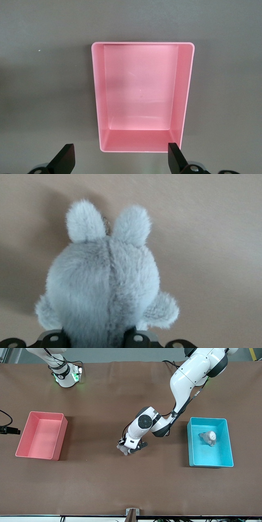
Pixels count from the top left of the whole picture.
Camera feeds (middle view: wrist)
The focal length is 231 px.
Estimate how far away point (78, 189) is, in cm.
17.1
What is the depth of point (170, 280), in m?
0.22
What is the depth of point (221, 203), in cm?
20.9
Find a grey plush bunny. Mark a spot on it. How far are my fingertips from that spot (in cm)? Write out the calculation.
Where the fingertips would meet: pixel (101, 329), depth ≈ 16.4 cm
Grey plush bunny: pixel (106, 287), depth ≈ 11.4 cm
Forward = object depth - fingertip depth = 11.4 - 16.4 = -5.0 cm
Right of the fingertips ≈ 0.5 cm
Down from the fingertips ≈ -4.0 cm
Distance = √(forward² + right² + down²) = √((-5.0)² + 0.5² + (-4.0)²) = 6.4 cm
